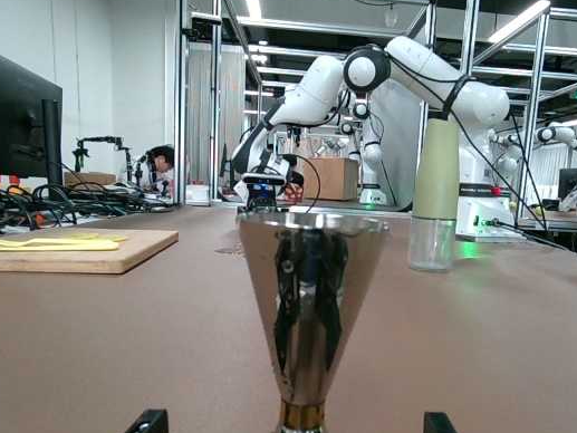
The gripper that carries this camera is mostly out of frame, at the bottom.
Prompt: Which side of the fingers is the jigger near (310,261) on, and how far over?
Response: Right 0.007 meters

Prompt: camera image wise should i go up or down to be aiming at the jigger near (310,261)
A: up
B: down
Response: A

Prompt: what is distance of the jigger near (310,261) to the camera
A: 0.111 meters
B: 0.023 meters
C: 0.051 meters
D: 0.011 meters
Response: A

